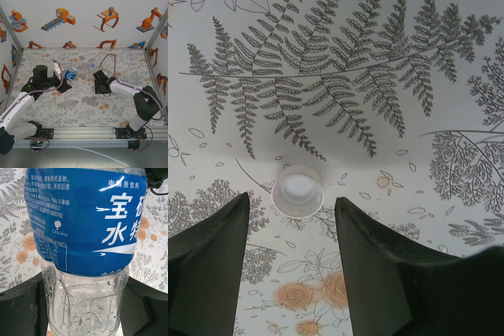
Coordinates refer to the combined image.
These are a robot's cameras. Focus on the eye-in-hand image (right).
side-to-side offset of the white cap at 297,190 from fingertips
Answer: That's 0.003 meters to the right.
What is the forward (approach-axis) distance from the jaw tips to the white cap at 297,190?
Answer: 0.020 meters along the approach axis.
